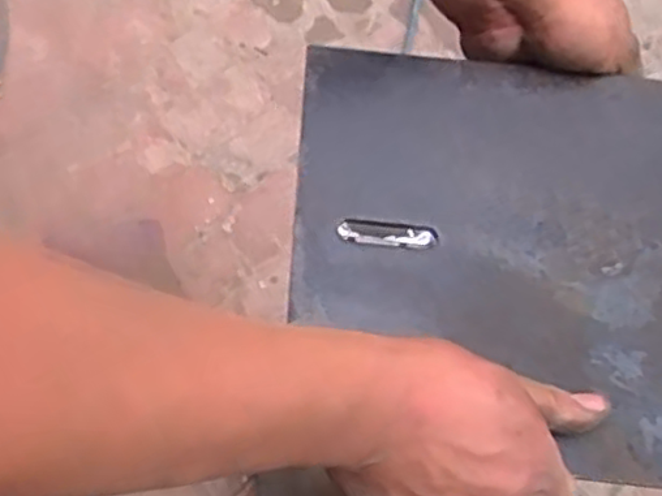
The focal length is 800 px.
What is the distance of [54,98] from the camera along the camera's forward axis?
4.861 ft

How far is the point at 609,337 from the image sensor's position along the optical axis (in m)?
0.47

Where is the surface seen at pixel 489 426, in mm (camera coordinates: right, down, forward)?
(70, 83, 381)

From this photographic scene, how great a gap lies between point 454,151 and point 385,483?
225 millimetres

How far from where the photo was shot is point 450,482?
0.38 meters

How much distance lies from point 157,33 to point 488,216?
130.6 cm

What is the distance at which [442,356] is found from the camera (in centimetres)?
37.7

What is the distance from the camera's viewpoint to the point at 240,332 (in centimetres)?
29.2

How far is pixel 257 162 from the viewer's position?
1560 mm

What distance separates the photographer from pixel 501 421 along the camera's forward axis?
38.6cm

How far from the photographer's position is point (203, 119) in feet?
5.11

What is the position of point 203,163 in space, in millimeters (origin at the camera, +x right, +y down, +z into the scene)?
(-245, -157, 1505)

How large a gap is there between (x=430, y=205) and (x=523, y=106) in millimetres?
97

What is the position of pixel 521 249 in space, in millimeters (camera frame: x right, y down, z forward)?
(106, 2, 493)

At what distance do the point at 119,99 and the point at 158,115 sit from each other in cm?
8.2

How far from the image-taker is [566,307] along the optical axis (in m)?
0.48

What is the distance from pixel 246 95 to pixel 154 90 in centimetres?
19.6

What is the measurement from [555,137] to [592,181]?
3.6cm
